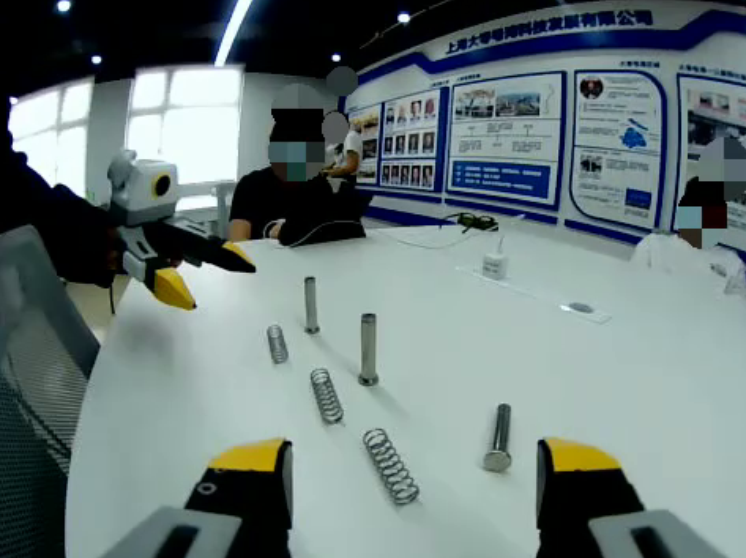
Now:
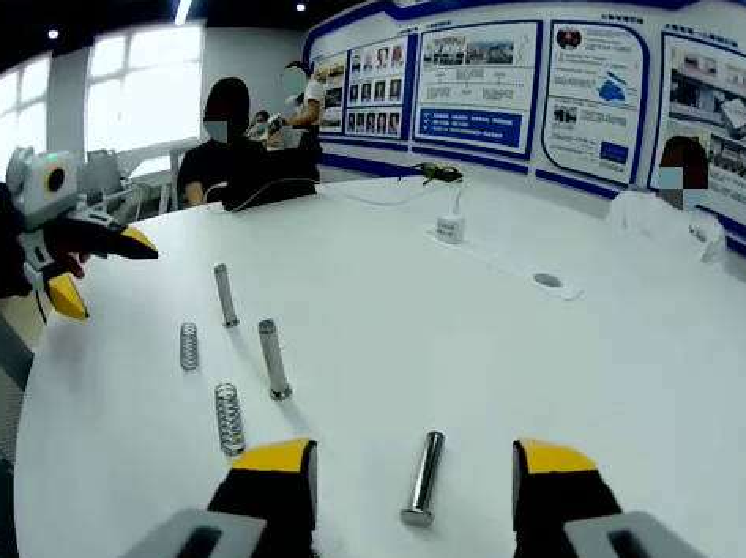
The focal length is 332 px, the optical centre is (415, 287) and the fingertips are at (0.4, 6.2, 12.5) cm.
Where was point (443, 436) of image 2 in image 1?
[509, 408]
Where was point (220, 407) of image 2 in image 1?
[316, 389]
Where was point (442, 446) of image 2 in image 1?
[509, 415]
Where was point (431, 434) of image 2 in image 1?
[501, 405]
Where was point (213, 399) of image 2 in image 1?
[308, 383]
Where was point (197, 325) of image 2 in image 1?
[282, 328]
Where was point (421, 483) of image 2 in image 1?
[498, 435]
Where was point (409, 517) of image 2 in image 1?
[490, 461]
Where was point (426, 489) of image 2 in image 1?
[502, 442]
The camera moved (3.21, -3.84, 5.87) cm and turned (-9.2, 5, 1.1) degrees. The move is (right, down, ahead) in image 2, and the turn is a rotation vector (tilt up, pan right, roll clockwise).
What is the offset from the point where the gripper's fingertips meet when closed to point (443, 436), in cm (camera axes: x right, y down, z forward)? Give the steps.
Match in image 1: (509, 408)
Lens distortion: small
Corrected for the turn = (509, 408) rotated by (9.2, -5, -1.1) degrees = (477, 347)
Disparity in y = 347 − 436 = -89 px
Pixels from centre = 347 − 287 = 60 px
Depth = (focal length × move down − pixels from centre × move ahead) ÷ disparity = (332 × (-3.84) − 60 × 5.87) ÷ (-89) = (-1274.88 − 352.2) ÷ (-89) = -1627.08 ÷ (-89) = 18.3 cm
Right of the camera ≈ 1.6 cm
Down from the camera ≈ 8.9 cm
Offset = (right, down, depth) − fingertips = (1.6, 8.9, 18.3) − (0.4, 6.2, 12.5) = (1.2, 2.7, 5.8) cm
Between the fingers? no
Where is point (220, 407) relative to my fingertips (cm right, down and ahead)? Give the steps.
Match in image 1: (316, 389)
Lens distortion: too large to triangulate
Depth ≈ 17.8 cm
Right of the camera ≈ -12.7 cm
Down from the camera ≈ 7.8 cm
Offset = (right, down, depth) − fingertips = (-12.7, 7.8, 17.8) − (0.4, 6.2, 12.5) = (-13.1, 1.6, 5.3) cm
Between the fingers? no
